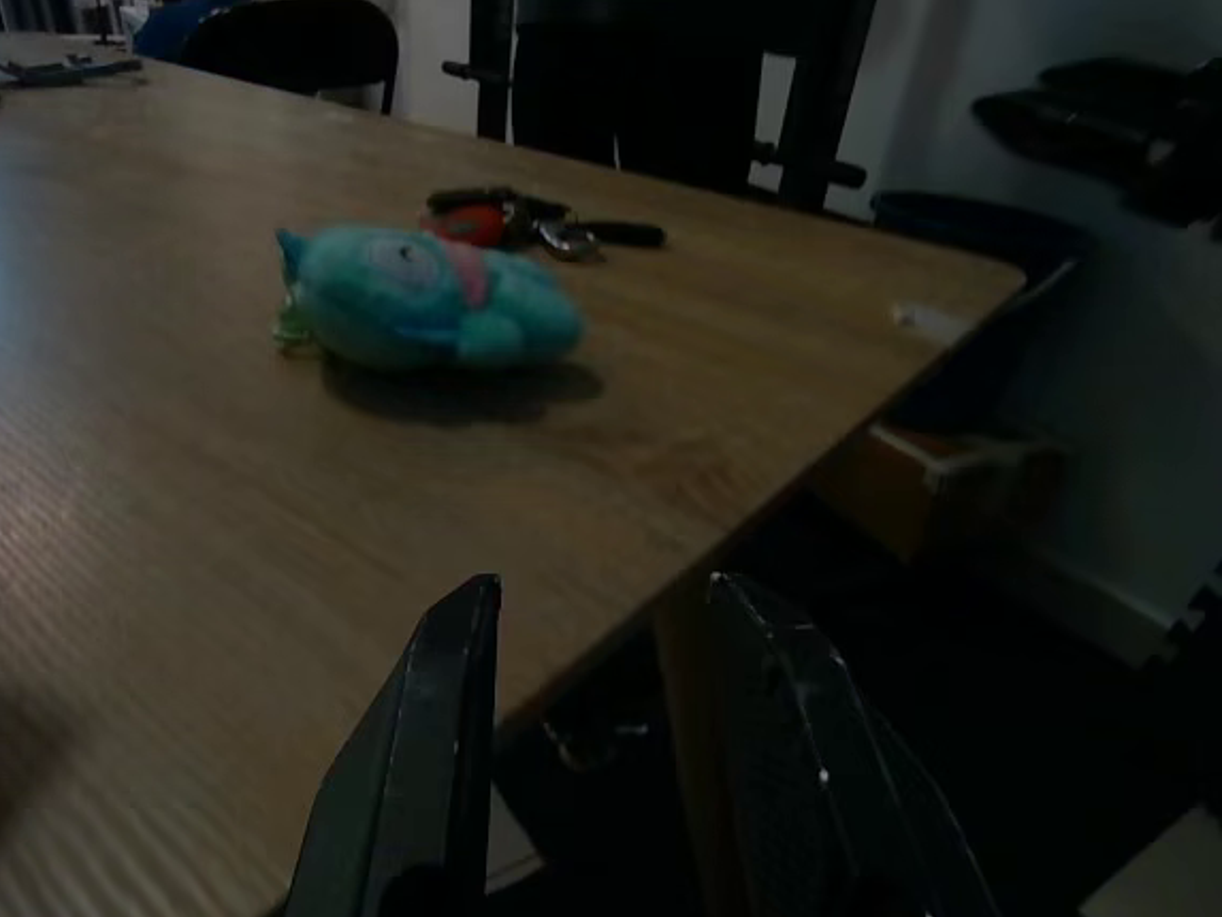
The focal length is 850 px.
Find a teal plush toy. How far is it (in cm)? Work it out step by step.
Pixel: (391, 299)
Edge pixels: (289, 296), (573, 303)
Apparent size = sqrt((573 - 289)^2 + (303 - 296)^2) = 284 px
Physical size: about 9.8 cm
Distance = focal length * physical size / apparent size = 850 * 9.8 / 284 = 29.3 cm
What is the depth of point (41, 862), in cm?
14.7
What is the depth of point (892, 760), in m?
0.07
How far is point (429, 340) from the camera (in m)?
0.28
